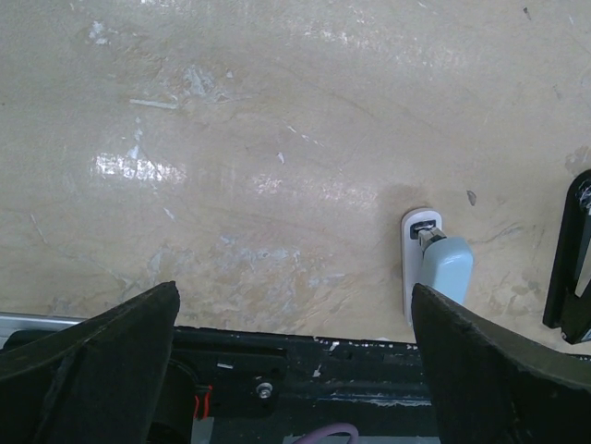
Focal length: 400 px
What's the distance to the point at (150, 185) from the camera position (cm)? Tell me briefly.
Seen from the camera, the point at (150, 185) lies at a depth of 25.6 cm.

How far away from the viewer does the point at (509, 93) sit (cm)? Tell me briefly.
The estimated depth of the point at (509, 93) from the camera is 26.2 cm.

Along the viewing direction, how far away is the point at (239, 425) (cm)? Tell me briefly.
Along the camera's viewing axis, the point at (239, 425) is 35.0 cm out.

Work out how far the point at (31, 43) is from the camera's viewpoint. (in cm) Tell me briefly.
The distance from the camera to the point at (31, 43) is 21.6 cm.

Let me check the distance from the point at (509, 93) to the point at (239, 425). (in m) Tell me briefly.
The Euclidean distance from the point at (509, 93) to the point at (239, 425) measures 0.342 m.

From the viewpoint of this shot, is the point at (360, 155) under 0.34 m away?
Yes.

